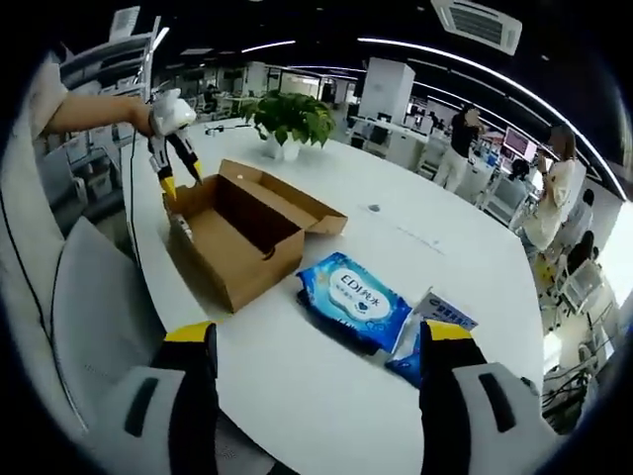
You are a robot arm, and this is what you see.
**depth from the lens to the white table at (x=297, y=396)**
21 cm

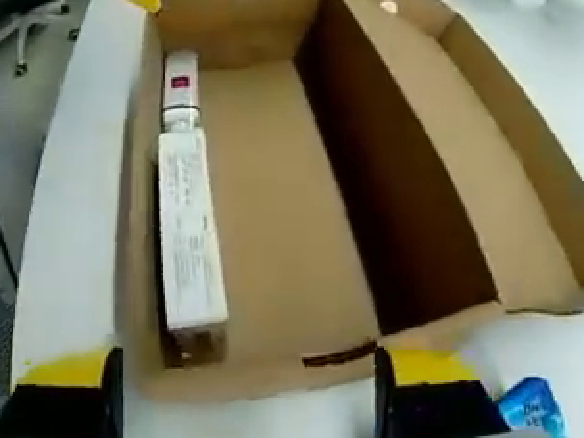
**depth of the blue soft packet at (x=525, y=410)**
18 cm

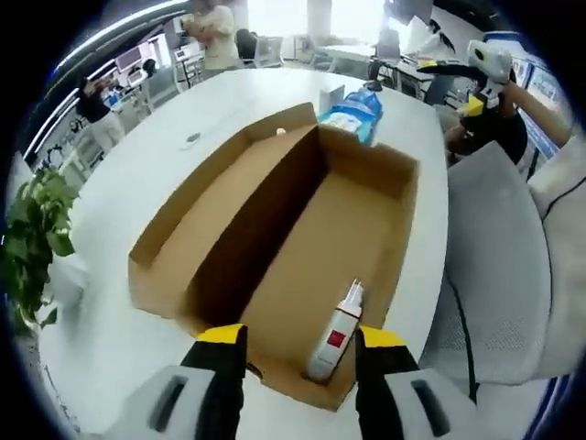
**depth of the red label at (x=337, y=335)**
17 cm

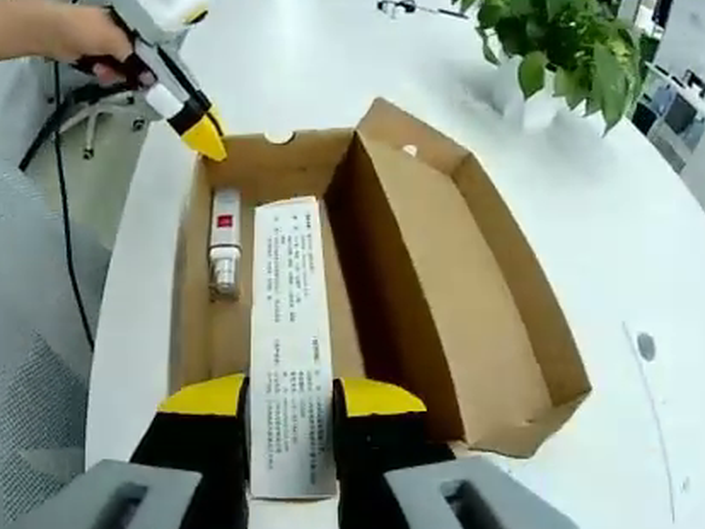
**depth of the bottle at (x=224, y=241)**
31 cm

